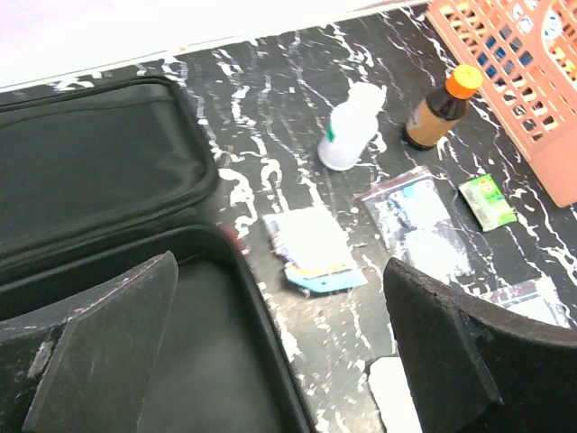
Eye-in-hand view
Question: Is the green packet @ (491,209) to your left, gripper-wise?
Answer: nope

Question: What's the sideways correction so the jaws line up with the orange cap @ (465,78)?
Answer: That's 17.3 centimetres right.

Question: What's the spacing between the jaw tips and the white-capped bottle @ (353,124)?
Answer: It's 21.4 centimetres.

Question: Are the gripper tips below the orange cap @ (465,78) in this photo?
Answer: Yep.

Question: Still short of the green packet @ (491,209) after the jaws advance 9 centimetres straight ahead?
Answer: yep

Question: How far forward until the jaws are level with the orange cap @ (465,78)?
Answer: Looks like 23.3 centimetres.

